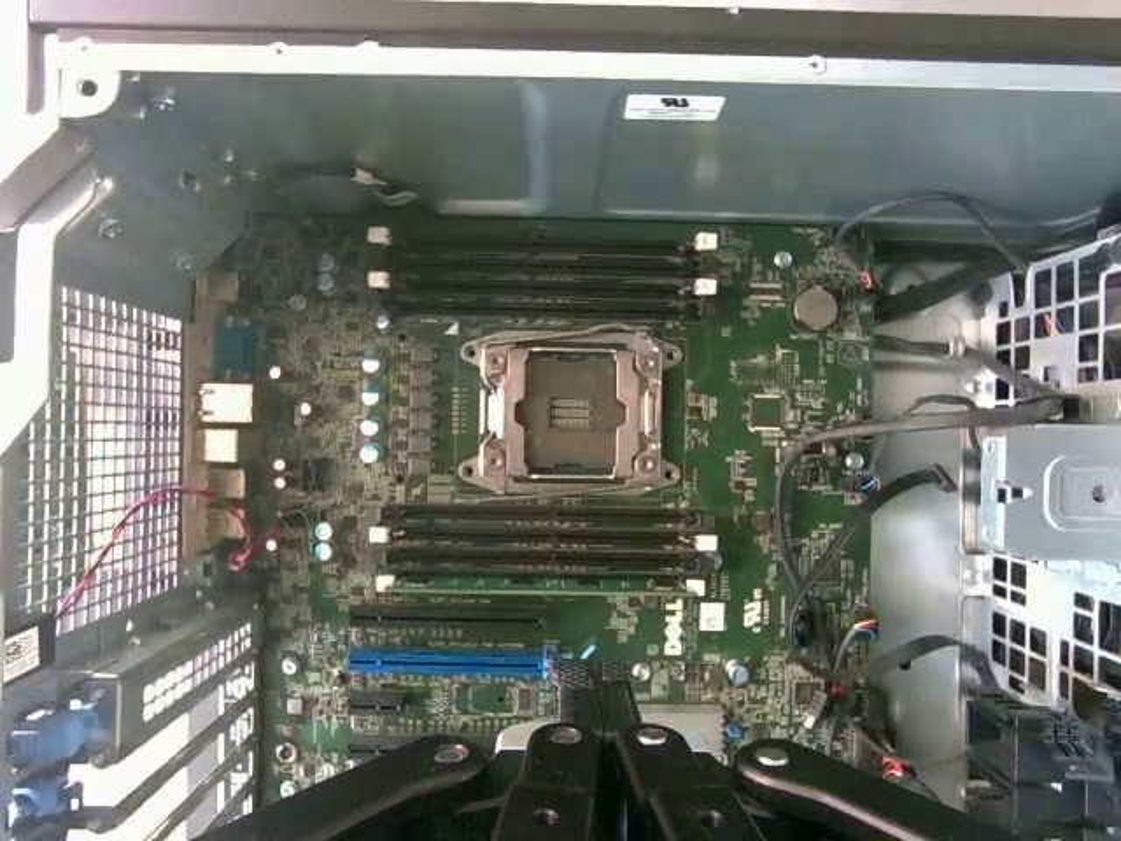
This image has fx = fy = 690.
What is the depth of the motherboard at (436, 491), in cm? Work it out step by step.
Actual size ≈ 24.9 cm
Opposite edges: (251, 509), (778, 460)
Size in the image = √((778 - 251)² + (509 - 460)²) = 529 px
Distance from the camera = focal length × actual size / size in the image = 690 × 24.9 / 529 = 32.5 cm
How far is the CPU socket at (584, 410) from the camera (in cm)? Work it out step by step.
Actual size ≈ 8.4 cm
Opposite edges: (480, 410), (661, 410)
Size in the image = 661 - 480 = 181 px
Distance from the camera = focal length × actual size / size in the image = 690 × 8.4 / 181 = 32.0 cm
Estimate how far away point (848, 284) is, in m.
0.33
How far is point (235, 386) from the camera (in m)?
0.30
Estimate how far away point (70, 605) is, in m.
0.21
